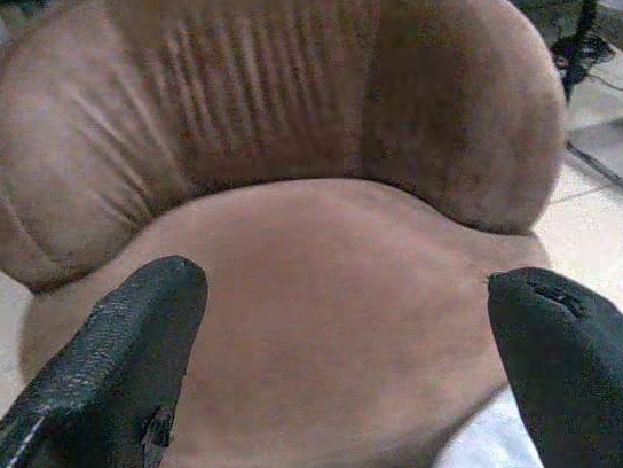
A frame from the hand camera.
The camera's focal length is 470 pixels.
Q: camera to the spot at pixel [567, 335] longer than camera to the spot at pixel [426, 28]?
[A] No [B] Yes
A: A
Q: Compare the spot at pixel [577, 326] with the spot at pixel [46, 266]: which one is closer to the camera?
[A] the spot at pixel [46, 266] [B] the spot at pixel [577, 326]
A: B
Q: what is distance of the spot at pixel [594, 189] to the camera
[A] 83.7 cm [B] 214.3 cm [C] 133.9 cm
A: C
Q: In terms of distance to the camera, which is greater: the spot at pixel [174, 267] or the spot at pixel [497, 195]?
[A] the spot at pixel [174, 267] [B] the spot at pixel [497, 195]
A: B
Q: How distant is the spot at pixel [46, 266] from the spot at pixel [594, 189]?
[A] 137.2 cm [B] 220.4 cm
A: A
